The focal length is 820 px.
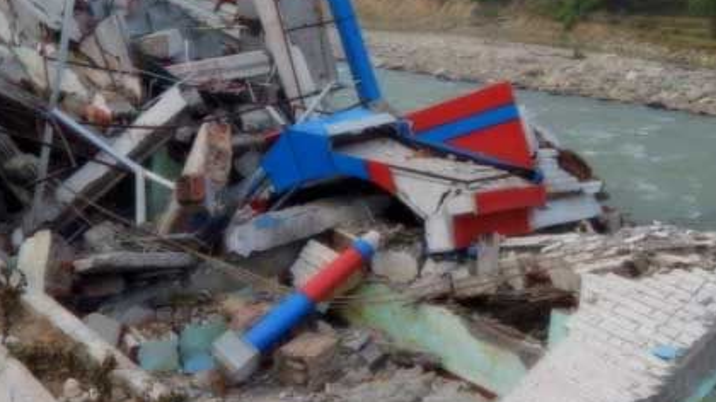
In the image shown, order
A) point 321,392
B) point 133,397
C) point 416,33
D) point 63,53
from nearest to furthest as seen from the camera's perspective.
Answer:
1. point 133,397
2. point 321,392
3. point 63,53
4. point 416,33

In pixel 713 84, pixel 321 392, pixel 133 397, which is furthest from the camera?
pixel 713 84

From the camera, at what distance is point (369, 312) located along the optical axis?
5978 millimetres

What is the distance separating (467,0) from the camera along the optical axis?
3548cm

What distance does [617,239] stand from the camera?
576 centimetres

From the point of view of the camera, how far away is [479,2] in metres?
34.6

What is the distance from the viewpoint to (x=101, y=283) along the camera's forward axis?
6.09 meters

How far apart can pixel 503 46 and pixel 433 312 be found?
24648mm

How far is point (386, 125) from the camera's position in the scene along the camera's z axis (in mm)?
7285

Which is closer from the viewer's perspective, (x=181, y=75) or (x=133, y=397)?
(x=133, y=397)

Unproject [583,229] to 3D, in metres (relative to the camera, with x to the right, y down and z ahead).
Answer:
(1.86, 0.22, 7.05)

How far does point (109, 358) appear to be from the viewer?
3056 millimetres

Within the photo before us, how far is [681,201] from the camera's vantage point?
1272cm

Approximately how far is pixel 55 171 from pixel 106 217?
0.75m

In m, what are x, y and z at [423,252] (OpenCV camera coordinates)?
(0.48, 0.38, 6.24)

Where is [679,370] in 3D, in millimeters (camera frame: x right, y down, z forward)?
(1478, 780, 4025)

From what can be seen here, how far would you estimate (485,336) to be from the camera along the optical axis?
5279mm

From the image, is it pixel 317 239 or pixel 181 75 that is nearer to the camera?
pixel 317 239

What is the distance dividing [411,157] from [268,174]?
4.08 feet

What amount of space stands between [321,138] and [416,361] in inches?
83.6

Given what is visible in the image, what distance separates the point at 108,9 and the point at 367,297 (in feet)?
15.5

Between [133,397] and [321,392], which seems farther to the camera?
[321,392]

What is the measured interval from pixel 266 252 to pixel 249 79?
269 centimetres
